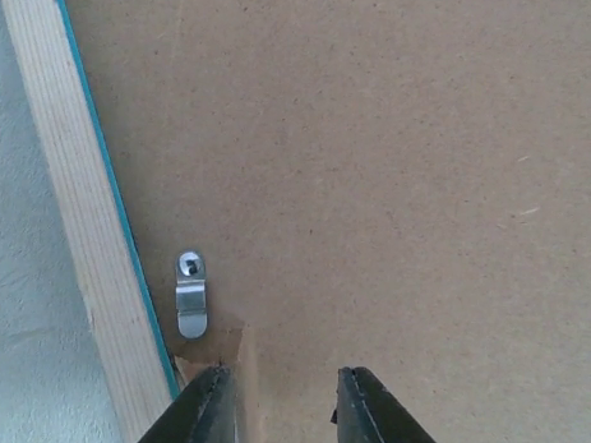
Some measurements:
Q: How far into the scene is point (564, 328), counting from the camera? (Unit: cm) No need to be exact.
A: 15 cm
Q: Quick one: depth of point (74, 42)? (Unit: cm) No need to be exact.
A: 14 cm
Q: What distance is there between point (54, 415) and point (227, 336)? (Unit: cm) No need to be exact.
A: 5 cm
